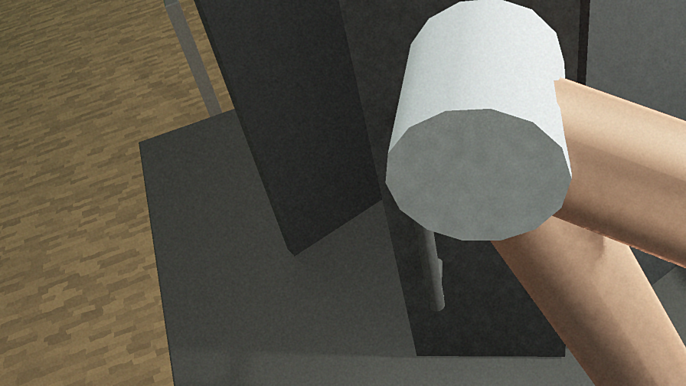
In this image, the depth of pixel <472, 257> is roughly 47.8 cm.
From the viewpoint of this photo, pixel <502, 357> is 56.1 cm away.
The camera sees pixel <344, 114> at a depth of 62.9 cm.
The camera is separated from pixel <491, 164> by 22.3 cm.
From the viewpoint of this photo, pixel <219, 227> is 74.1 cm away.
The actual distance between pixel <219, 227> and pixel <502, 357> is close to 33.4 cm.
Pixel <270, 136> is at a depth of 59.2 cm.
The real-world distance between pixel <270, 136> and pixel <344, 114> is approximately 7.8 cm.
